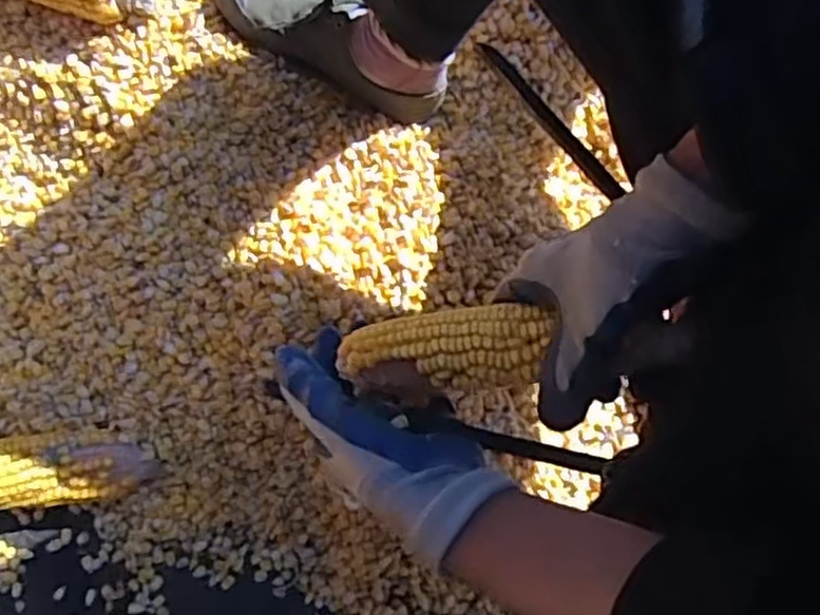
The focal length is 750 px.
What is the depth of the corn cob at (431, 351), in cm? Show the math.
Edge pixels: (337, 351), (550, 344)
Physical size ≈ 12.0 cm
Apparent size = sqrt((550 - 337)^2 + (351 - 344)^2) = 213 px
Distance = focal length * physical size / apparent size = 750 * 12.0 / 213 = 42.3 cm
